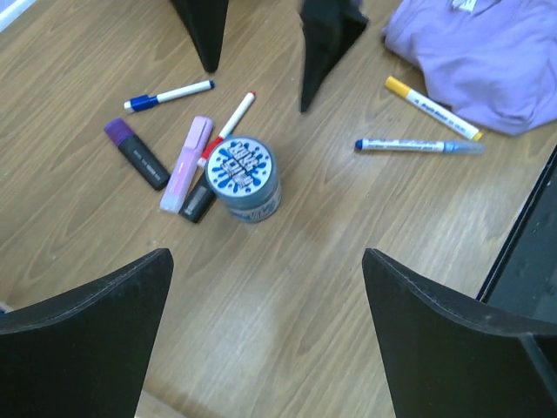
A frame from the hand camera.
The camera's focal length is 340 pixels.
Q: From the wrist camera view, how far is the purple cloth at pixel [486, 60] from the fingertips?
A. 63.2in
B. 30.2in
C. 14.4in
D. 6.9in
A: C
Q: Are my fingertips within 7.3in of the yellow cap at pixel [393, 84]?
A. No
B. Yes
A: A
Q: How far must the arm move sideways so the gripper is aligned with the pale pink bar-shaped highlighter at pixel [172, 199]?
A. 4.3in to the left
B. 4.3in to the right
A: A
Q: How far forward is the pale pink bar-shaped highlighter, measured from the fingertips along where the gripper points?
A. 4.1in
B. 6.5in
A: B
Q: Give the distance from the end effector fingertips to the purple cap at pixel [117, 128].
A. 6.2in
B. 13.1in
A: B
